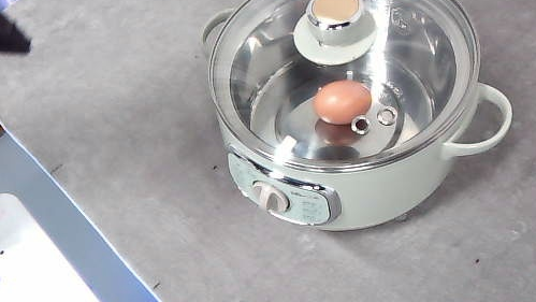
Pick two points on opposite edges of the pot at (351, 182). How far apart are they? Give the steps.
True size ~ 23.8 cm
Edges: (227, 151), (475, 32)
Size in the image = sqrt((475 - 227)**2 + (151 - 32)**2) = 275 px
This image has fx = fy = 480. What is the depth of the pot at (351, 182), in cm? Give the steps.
Distance = focal length * true size / size in the image = 480 * 23.8 / 275 = 41.5 cm
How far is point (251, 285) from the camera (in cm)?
50.8
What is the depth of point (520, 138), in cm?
52.1
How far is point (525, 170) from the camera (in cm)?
50.5
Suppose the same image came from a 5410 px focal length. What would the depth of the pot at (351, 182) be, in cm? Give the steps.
Distance = focal length * true size / size in the image = 5410 * 23.8 / 275 = 468.2 cm
